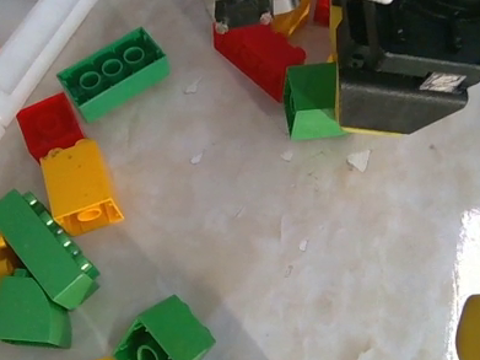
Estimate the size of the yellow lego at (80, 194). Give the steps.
Real size ~ 4.7 cm
Edge pixels: (65, 149), (92, 228)
Size in the image = sqrt((92 - 65)**2 + (228 - 149)**2) = 83 px
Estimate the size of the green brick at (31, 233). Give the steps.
Real size ~ 6.9 cm
Edge pixels: (2, 198), (85, 298)
Size in the image = sqrt((85 - 2)**2 + (298 - 198)**2) = 130 px
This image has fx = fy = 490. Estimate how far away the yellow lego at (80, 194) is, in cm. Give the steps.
Distance = focal length * real size / size in the image = 490 * 4.7 / 83 = 27.7 cm
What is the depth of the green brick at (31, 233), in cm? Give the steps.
Distance = focal length * real size / size in the image = 490 * 6.9 / 130 = 26.0 cm
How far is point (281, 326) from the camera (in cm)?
24.7
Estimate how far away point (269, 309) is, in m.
0.252
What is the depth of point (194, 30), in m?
0.344
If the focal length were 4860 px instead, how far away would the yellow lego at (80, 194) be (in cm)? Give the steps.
Distance = focal length * real size / size in the image = 4860 * 4.7 / 83 = 275.2 cm
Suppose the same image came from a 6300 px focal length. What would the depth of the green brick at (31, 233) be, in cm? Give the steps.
Distance = focal length * real size / size in the image = 6300 * 6.9 / 130 = 334.4 cm
